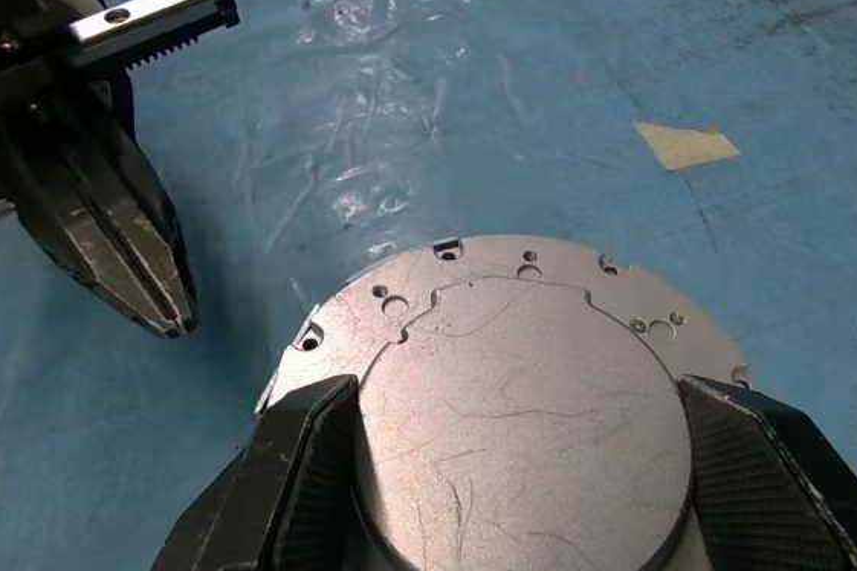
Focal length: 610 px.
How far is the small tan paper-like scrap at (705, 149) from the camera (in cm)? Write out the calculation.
Physical size: about 2.8 cm
Edges: (649, 145), (739, 153)
Size in pixels = sqrt((739 - 649)^2 + (153 - 145)^2) = 90 px
Distance from the camera = focal length * physical size / size in pixels = 610 * 2.8 / 90 = 19.0 cm
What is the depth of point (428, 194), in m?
0.208
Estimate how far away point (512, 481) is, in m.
0.090
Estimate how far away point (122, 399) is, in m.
0.178
